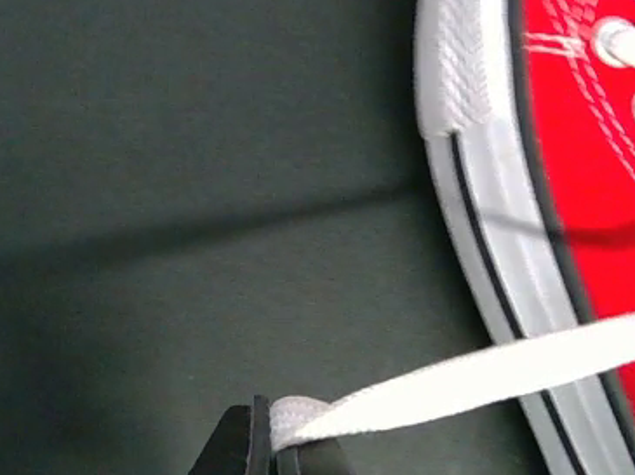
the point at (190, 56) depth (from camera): 14.0 cm
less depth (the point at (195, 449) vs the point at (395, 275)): the point at (195, 449)
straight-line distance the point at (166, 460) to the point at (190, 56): 8.0 cm
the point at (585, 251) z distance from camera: 13.7 cm
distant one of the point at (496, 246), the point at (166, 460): the point at (496, 246)
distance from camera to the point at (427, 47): 15.6 cm
